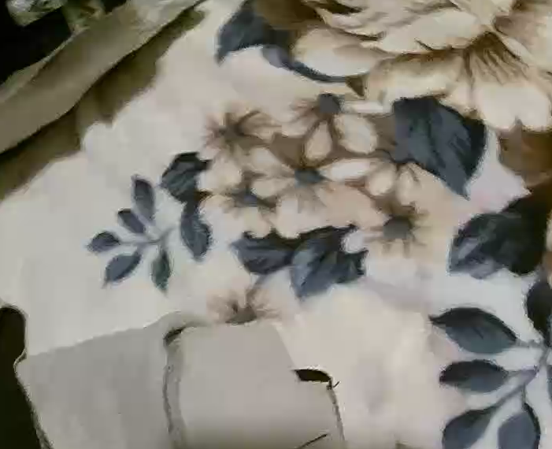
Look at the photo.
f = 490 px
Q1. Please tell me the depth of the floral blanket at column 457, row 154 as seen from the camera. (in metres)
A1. 0.210 m

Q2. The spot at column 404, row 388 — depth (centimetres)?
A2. 18.6 cm

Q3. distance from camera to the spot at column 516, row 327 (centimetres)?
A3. 17.9 cm

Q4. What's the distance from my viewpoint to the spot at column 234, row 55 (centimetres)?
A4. 27.2 cm

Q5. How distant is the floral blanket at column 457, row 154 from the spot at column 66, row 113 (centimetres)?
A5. 24.6 cm

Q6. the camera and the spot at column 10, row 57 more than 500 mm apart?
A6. no

